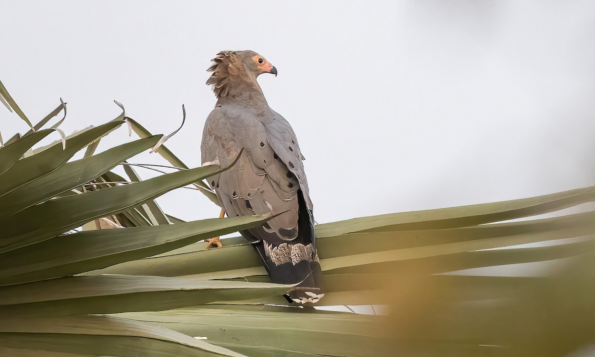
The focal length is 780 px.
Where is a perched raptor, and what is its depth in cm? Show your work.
Position in the image: (262, 172)
Edges: (222, 52), (304, 302)
Span in the image = √((304 − 222)² + (302 − 52)²) = 263 px
Physical span ≈ 57.0 cm
Distance = focal length × physical span ÷ span in the image = 780 × 57.0 ÷ 263 = 169.0 cm
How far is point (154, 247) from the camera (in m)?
1.133
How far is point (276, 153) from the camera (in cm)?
170.2
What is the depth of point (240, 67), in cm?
214.1
